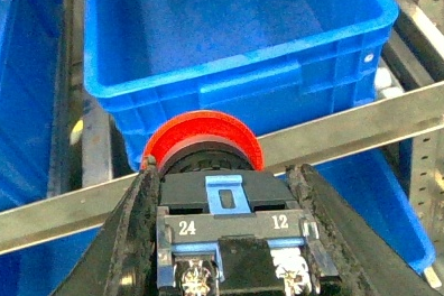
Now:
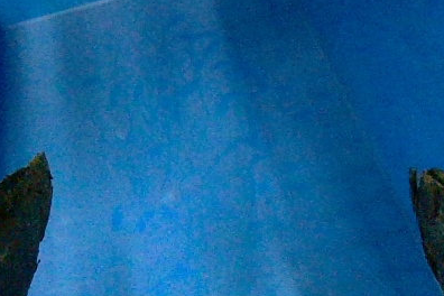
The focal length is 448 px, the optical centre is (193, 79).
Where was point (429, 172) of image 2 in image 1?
on the gripper
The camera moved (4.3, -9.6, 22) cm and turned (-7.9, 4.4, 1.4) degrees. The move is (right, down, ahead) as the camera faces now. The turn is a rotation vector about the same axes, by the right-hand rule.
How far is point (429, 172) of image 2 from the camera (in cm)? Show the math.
Same point in image 1: it moves with the camera, so can't triangulate
Depth ≈ 9.6 cm
